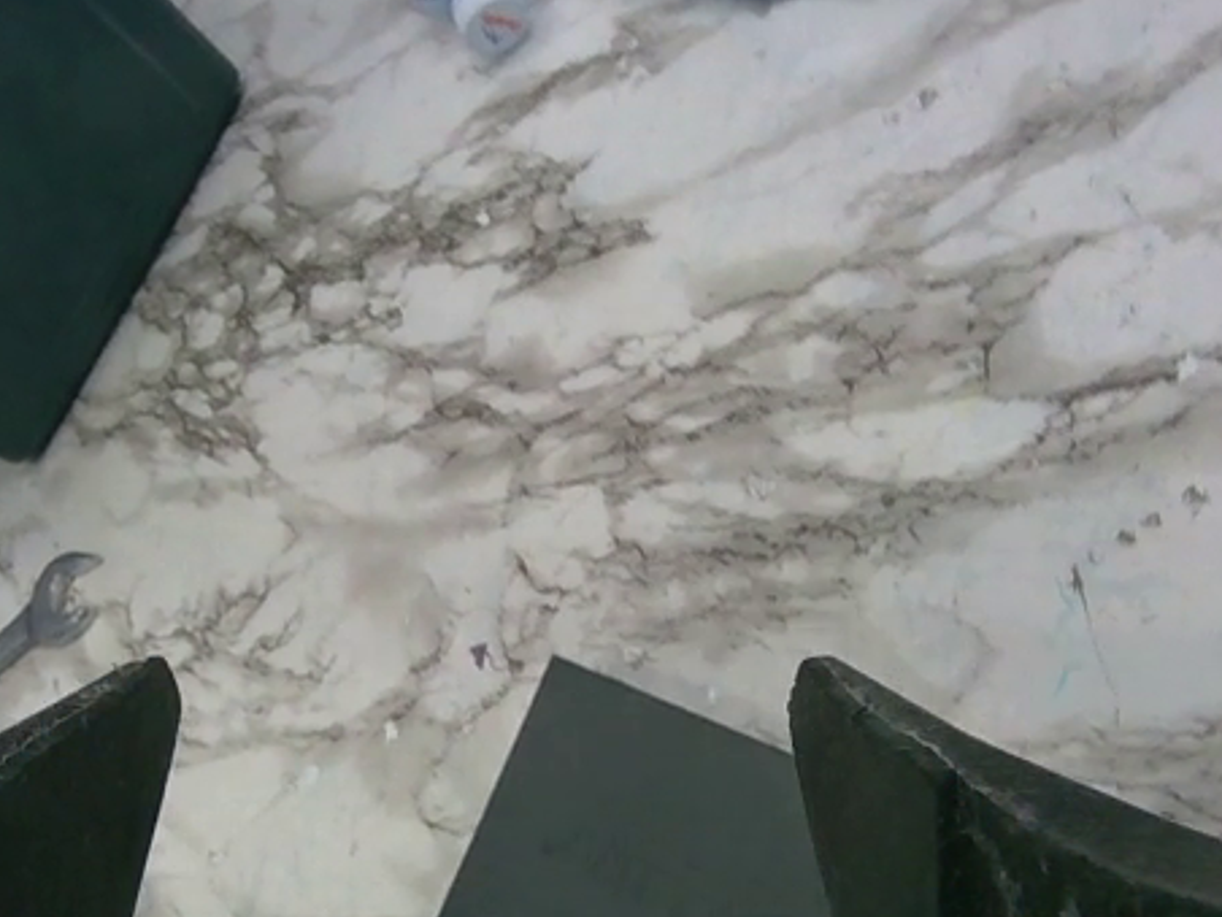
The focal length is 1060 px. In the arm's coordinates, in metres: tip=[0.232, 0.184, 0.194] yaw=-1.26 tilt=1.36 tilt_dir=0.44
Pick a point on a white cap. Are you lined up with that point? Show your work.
White cap: at (490, 6)
Where the gripper would land if lowered vertically: (869, 865)
Error right in the picture ≈ -0.094 m
Error up in the picture ≈ 0.366 m
Picture right, in the arm's axes = (cos(yaw), sin(yaw)) = (cos(-1.26), sin(-1.26)) = (0.306, -0.952)
Picture up, in the arm's axes = (-sin(yaw), cos(yaw)) = (0.952, 0.306)
Move = error right × picture right + error up × picture up = -0.094 × (0.306, -0.952) + 0.366 × (0.952, 0.306) = (0.320, 0.201) m
New position = tip + move = (0.232, 0.184) + (0.320, 0.201) = (0.552, 0.385) m
Length of the move = √(0.320² + 0.201²) = 0.378 m
Lined up (within 0.02 m)? 0.378 ≥ 0.02, so no
